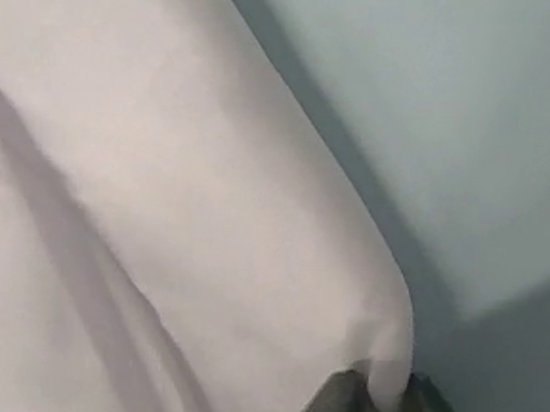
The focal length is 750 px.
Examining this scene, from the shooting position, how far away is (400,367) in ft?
0.452

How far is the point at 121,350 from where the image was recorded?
0.177 m

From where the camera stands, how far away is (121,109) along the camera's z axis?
0.158 metres

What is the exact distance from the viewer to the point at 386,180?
13.7 centimetres

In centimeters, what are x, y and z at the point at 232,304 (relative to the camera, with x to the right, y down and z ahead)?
(-0.9, 2.0, 15.6)

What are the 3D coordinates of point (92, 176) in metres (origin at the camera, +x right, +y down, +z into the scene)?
(-0.038, -0.006, 0.166)

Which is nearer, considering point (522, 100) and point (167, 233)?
point (522, 100)

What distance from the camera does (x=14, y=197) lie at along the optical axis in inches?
7.15

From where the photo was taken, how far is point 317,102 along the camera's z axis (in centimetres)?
14.1

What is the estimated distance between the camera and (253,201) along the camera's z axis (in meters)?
0.147

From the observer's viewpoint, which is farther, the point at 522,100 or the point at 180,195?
the point at 180,195

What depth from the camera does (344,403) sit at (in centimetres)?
12.2

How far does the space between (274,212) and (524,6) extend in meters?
0.058

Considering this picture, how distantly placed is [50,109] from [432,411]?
0.103 meters

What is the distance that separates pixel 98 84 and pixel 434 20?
2.78 inches

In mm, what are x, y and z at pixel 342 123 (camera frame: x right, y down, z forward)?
(13, -15, 139)

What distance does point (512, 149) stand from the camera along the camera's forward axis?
0.122 meters

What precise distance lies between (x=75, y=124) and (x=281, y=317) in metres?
0.059

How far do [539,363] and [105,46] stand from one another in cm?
10.3

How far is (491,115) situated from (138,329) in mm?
94

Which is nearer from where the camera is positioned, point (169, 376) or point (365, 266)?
point (365, 266)
